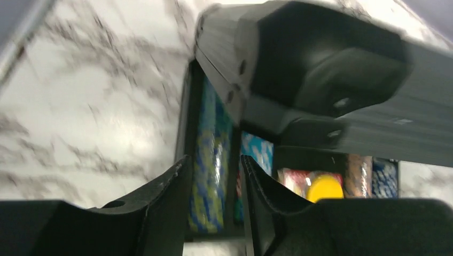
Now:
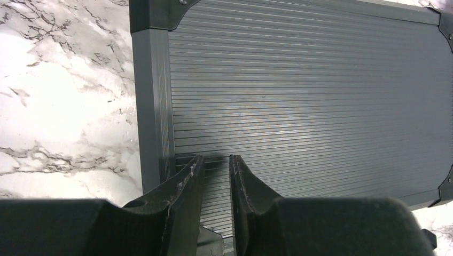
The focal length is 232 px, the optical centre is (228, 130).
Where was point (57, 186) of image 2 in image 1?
[103, 183]
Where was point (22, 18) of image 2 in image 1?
[108, 59]
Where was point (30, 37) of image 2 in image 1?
[110, 71]
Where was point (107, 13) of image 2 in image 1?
[165, 60]
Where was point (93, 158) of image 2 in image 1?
[133, 166]
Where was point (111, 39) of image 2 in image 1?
[164, 79]
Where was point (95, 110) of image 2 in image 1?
[142, 129]
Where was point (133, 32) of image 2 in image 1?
[191, 79]
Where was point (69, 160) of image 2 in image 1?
[115, 164]
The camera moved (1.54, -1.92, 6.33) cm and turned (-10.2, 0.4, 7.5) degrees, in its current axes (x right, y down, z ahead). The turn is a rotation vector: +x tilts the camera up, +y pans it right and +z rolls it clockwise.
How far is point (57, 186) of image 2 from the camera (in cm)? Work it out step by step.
Same point in image 1: (103, 183)
Lens distortion: small
With the camera's turn undone = (103, 183) rotated by (10.2, -0.4, -7.5) degrees = (110, 156)
Shift in x = 110 - 57 = 53 px
Pixels from centre = 110 - 228 = -118 px
Depth = (focal length · move right - pixels from centre · move ahead) / shift = (232 · 1.54 - (-118) · 6.33) / 53 = (357.28 - (-746.94)) / 53 = 1104.22 / 53 = 20.8 cm
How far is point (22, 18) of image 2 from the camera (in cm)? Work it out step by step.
Same point in image 1: (108, 59)
Lens distortion: small
With the camera's turn undone = (108, 59) rotated by (10.2, -0.4, -7.5) degrees = (86, 29)
Shift in x = 86 - 22 = 64 px
Pixels from centre = 86 - 228 = -142 px
Depth = (focal length · move right - pixels from centre · move ahead) / shift = (232 · 1.54 - (-142) · 6.33) / 64 = (357.28 - (-898.86)) / 64 = 1256.14 / 64 = 19.6 cm
